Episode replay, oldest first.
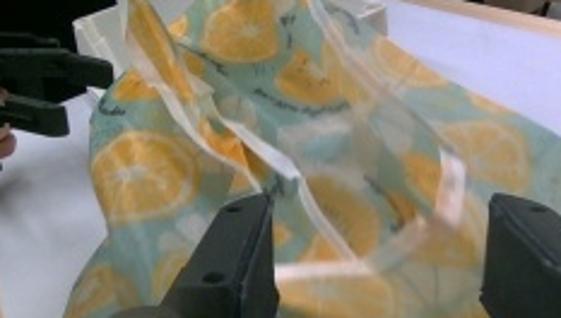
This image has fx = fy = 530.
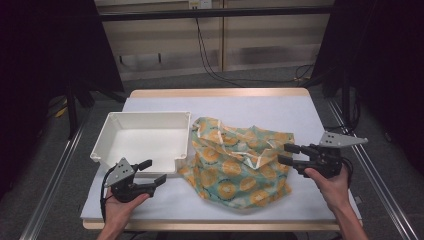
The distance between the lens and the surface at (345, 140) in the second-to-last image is 205 millimetres.
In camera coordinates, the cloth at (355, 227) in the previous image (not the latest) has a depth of 187 millimetres.
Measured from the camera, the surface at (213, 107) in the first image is 226 millimetres away.
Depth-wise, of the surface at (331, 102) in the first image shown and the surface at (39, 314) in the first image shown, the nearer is the surface at (331, 102) in the first image shown.
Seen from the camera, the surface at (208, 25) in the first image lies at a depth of 278 millimetres.
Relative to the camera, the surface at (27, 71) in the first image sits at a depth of 426 millimetres.
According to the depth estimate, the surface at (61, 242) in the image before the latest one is 388 millimetres from the camera.
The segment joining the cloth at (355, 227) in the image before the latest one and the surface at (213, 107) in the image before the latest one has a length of 82 millimetres.
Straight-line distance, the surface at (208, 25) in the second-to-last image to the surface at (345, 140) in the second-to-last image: 113 millimetres.
